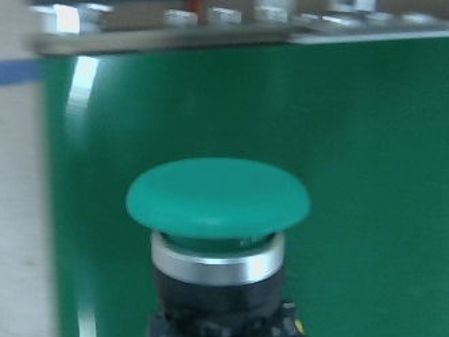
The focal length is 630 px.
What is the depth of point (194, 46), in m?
0.19
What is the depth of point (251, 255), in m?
0.14
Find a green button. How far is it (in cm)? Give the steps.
Pixel: (197, 200)
Endpoints: (127, 198), (308, 198)
Size in pixels = 308 - 127 = 181 px
True size ≈ 4.3 cm
Depth = focal length × true size / size in pixels = 630 × 4.3 / 181 = 15.0 cm
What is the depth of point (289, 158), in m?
0.20
